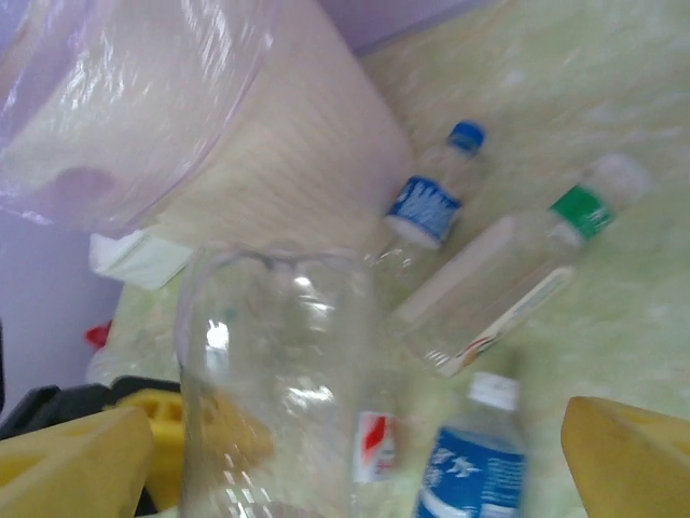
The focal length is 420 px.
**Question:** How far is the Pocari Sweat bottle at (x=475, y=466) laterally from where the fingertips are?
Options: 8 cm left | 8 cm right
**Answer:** 8 cm right

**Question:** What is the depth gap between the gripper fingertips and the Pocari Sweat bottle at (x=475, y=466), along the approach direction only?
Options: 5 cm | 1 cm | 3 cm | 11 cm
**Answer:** 11 cm

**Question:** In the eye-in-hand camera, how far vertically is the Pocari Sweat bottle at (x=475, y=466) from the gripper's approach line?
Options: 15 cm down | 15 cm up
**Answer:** 15 cm down

